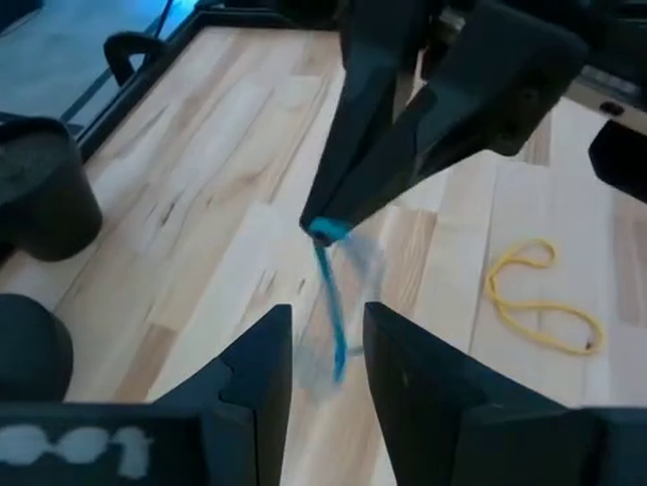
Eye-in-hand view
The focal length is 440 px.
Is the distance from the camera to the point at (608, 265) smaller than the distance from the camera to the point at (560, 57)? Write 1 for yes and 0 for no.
0
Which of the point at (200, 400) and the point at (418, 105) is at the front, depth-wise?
point at (200, 400)
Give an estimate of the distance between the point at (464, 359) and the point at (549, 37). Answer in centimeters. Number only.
8.2
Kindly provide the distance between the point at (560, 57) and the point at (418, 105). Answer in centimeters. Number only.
3.5
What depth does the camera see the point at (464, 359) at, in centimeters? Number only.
7.6
